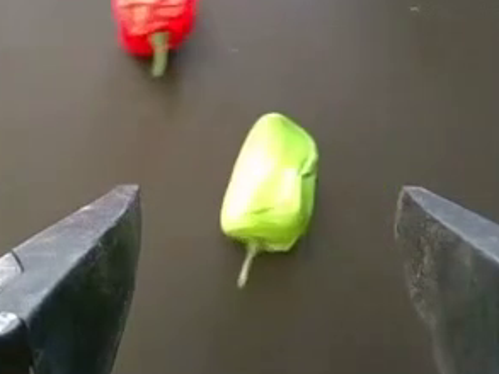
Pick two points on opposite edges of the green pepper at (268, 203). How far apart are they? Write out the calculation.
Actual span ≈ 5.1 cm
Endpoints: (243, 285), (294, 123)
Apparent span = √((294 − 243)² + (285 − 123)²) = 170 px
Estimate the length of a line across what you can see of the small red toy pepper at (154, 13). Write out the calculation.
Actual span ≈ 2.6 cm
Endpoints: (113, 13), (195, 13)
Apparent span = 195 − 113 = 82 px
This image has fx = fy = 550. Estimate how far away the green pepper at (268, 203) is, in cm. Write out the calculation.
Distance from the camera = focal length × actual span / apparent span = 550 × 5.1 / 170 = 16.5 cm
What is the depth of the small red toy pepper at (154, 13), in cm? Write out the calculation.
Distance from the camera = focal length × actual span / apparent span = 550 × 2.6 / 82 = 17.4 cm
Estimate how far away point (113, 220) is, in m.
0.086
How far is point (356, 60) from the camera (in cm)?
19.0
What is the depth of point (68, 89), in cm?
18.4
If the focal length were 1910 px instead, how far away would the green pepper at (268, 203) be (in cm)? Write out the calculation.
Distance from the camera = focal length × actual span / apparent span = 1910 × 5.1 / 170 = 57.3 cm
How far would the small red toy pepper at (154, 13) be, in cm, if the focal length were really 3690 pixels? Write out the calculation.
Distance from the camera = focal length × actual span / apparent span = 3690 × 2.6 / 82 = 117.0 cm
